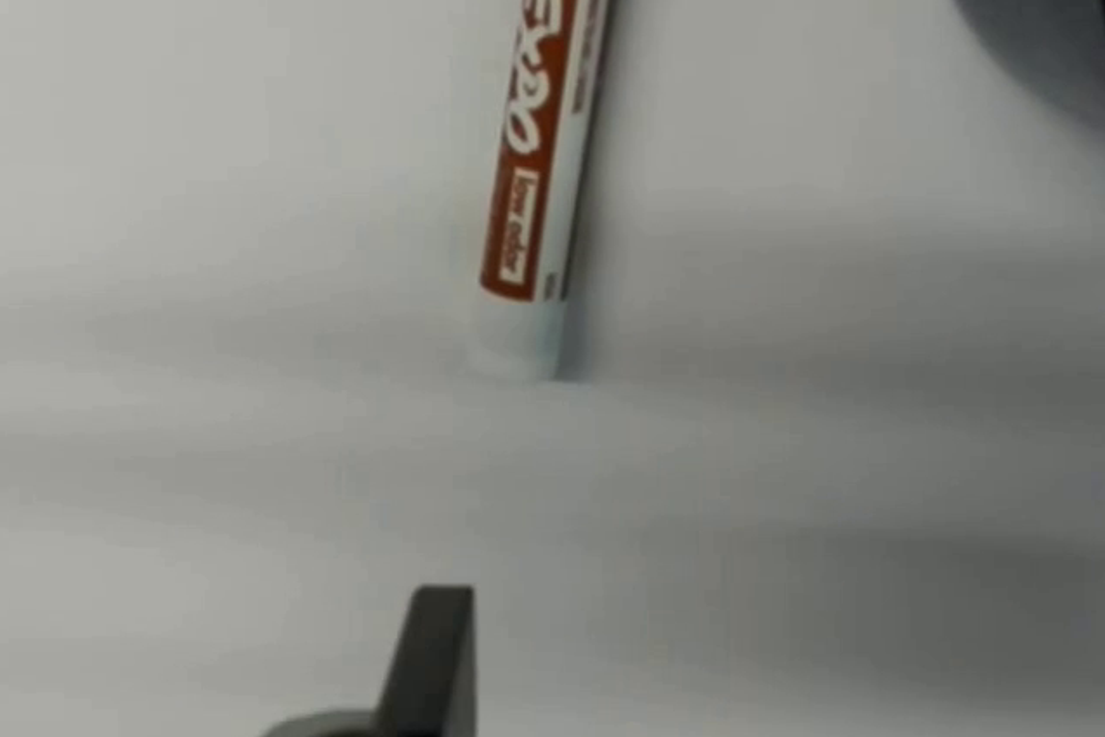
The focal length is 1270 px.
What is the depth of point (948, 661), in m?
0.305
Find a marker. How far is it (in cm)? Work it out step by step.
Pixel: (550, 123)
Endpoints: (502, 106), (592, 121)
Apparent size = √((592 − 502)² + (121 − 106)²) = 91 px
Actual size ≈ 1.7 cm
Distance = focal length × actual size / apparent size = 1270 × 1.7 / 91 = 23.7 cm
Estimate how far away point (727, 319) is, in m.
0.264
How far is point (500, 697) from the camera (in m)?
0.306
